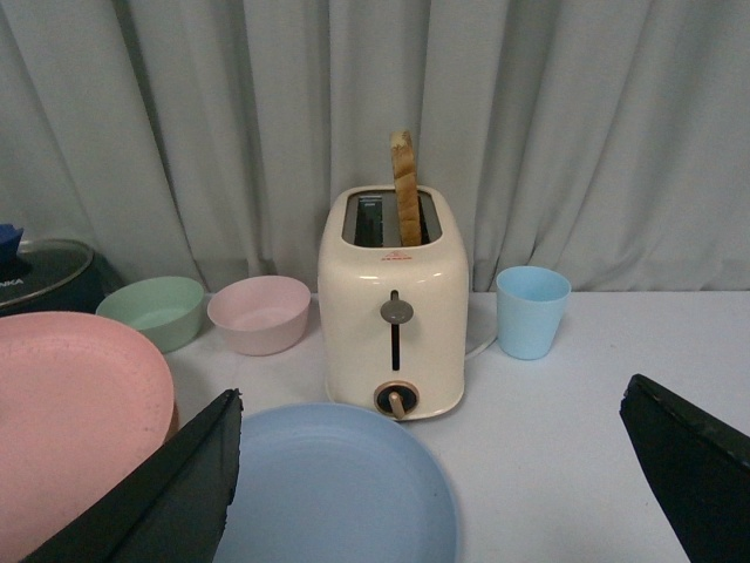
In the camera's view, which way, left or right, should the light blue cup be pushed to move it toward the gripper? left
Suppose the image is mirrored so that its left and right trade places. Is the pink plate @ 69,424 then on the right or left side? right
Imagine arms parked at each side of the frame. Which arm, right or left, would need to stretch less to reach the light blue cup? right
